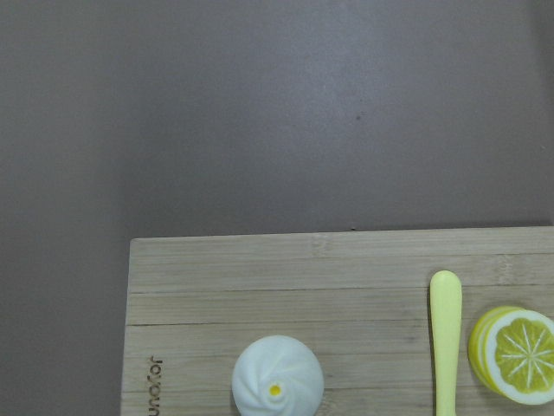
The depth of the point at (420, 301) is 28.8 centimetres.
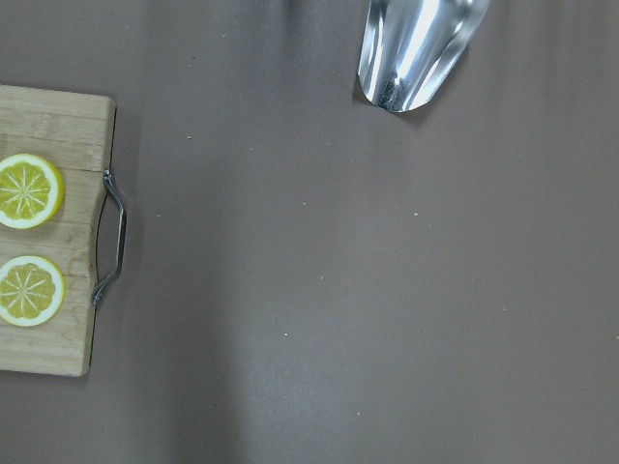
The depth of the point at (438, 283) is 41.1 centimetres.
